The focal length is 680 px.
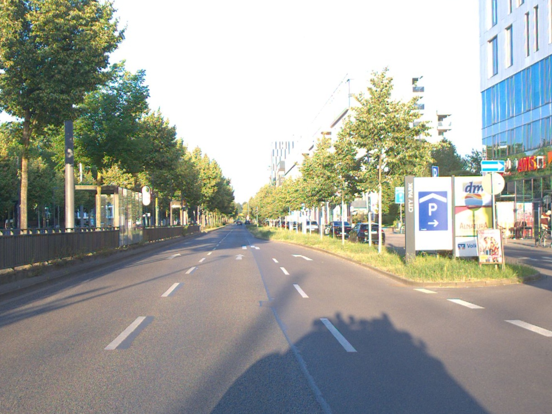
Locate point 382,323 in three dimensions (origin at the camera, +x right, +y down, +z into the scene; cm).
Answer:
(163, 169, 1049)

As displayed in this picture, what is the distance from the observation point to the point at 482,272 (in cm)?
1777

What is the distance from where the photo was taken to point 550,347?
328 inches

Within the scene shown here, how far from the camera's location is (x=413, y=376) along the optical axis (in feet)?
22.6

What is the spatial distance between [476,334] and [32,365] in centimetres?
563

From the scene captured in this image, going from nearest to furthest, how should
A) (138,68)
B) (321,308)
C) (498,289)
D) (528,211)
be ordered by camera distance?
(321,308) → (498,289) → (138,68) → (528,211)

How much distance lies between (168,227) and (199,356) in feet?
138

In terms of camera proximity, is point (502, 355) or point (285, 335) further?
point (285, 335)

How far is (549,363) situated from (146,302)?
7.50 metres

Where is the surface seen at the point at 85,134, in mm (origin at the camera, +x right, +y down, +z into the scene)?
(-8111, -2927, 28461)

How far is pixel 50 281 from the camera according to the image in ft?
52.7

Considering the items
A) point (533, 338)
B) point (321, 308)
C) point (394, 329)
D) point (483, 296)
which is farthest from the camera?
point (483, 296)

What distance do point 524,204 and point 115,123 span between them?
30.2 metres

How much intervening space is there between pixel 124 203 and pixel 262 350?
939 inches

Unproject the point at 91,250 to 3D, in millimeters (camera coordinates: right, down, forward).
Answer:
(-6553, 1477, 23706)

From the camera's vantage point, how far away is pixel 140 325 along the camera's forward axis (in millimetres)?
9776

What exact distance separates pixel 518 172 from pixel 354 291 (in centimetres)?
3549

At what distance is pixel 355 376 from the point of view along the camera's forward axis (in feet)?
22.5

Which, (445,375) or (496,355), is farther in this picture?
(496,355)

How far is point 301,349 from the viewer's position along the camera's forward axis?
8234 mm

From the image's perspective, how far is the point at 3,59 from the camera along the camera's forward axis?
17.4m

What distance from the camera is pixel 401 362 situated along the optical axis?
7.48m
